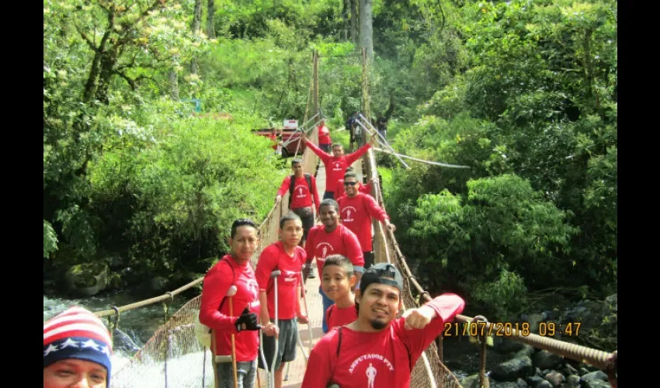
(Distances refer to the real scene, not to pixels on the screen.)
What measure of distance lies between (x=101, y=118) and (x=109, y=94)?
108cm

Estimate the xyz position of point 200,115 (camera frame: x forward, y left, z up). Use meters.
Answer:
(13.10, 2.57, 1.56)

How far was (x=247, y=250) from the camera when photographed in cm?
314

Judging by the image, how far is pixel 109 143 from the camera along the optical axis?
10.5m

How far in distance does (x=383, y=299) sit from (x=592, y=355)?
2.33 feet

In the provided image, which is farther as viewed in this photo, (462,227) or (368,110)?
(368,110)

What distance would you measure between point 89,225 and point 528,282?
7.12 m

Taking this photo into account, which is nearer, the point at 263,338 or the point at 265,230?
the point at 263,338

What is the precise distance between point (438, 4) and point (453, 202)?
12.7m

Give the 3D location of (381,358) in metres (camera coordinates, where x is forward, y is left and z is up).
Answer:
(2.05, -0.16, -0.51)

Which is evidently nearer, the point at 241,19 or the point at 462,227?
the point at 462,227

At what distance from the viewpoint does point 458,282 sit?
413 inches

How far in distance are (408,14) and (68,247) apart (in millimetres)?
18265

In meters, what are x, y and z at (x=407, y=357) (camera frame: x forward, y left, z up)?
(2.09, -0.24, -0.52)

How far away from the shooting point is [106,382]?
1.45 metres

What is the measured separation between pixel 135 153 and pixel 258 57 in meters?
13.6

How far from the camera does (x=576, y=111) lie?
1144cm

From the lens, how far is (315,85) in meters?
17.5

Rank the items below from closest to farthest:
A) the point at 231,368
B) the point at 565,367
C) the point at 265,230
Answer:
the point at 231,368
the point at 265,230
the point at 565,367

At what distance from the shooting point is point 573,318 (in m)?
9.48

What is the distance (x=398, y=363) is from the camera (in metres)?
2.06

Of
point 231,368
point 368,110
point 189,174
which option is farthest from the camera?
point 368,110

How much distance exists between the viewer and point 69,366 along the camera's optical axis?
1396 millimetres
